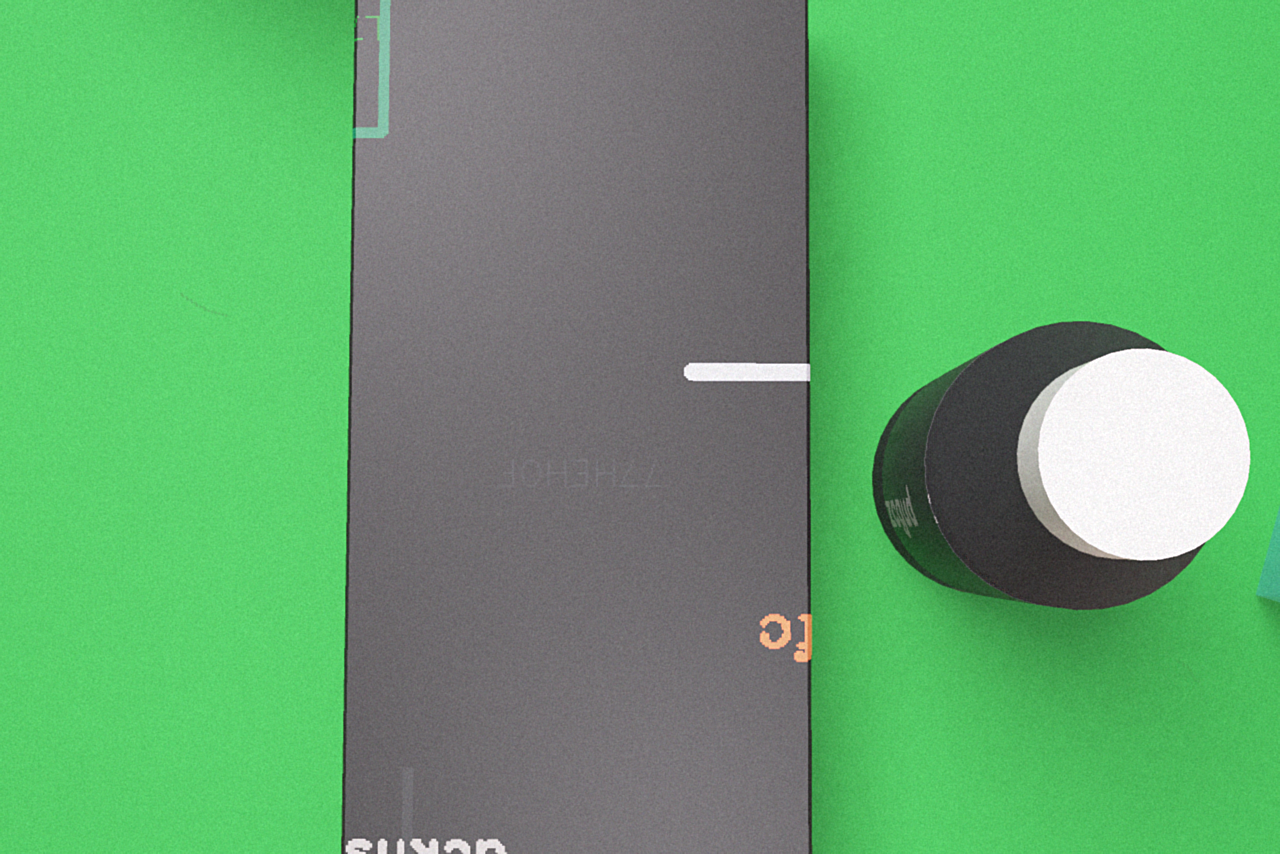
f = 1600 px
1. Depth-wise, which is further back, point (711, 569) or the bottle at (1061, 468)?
point (711, 569)
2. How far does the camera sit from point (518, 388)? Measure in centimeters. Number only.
29.7
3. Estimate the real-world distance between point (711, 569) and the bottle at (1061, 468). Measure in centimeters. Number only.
8.5
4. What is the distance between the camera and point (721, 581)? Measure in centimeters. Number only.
29.5
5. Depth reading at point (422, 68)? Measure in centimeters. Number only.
30.1
